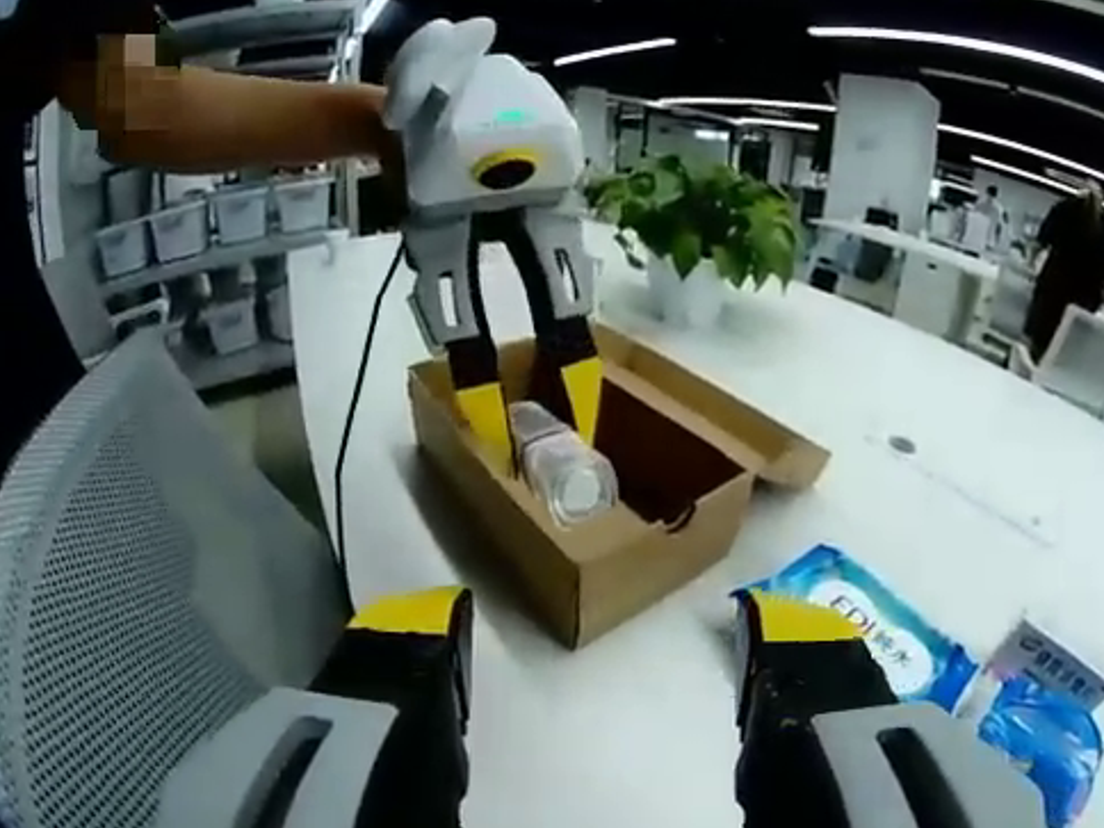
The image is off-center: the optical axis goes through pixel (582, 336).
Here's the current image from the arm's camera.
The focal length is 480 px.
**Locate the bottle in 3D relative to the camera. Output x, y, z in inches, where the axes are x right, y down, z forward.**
-0.5, 1.5, 7.0

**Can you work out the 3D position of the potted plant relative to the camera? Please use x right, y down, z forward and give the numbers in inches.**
7.5, -8.8, 29.1

